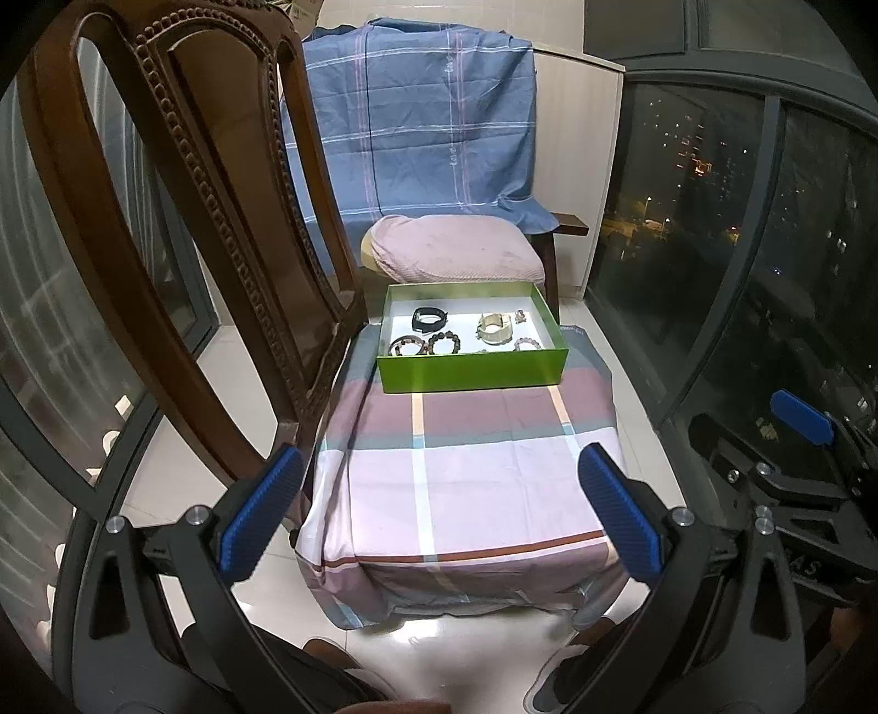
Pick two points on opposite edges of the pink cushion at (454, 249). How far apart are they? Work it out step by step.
Actual size ≈ 40.2 cm
Opposite edges: (361, 246), (536, 253)
Size in the image = √((536 - 361)² + (253 - 246)²) = 175 px
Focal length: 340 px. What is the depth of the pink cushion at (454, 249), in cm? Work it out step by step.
Distance = focal length · actual size / size in the image = 340 · 40.2 / 175 = 78.1 cm
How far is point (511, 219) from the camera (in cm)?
105.8
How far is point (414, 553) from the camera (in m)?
0.316
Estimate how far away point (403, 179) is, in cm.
109.8
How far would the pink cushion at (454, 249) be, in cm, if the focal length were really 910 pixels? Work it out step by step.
Distance = focal length · actual size / size in the image = 910 · 40.2 / 175 = 209.0 cm
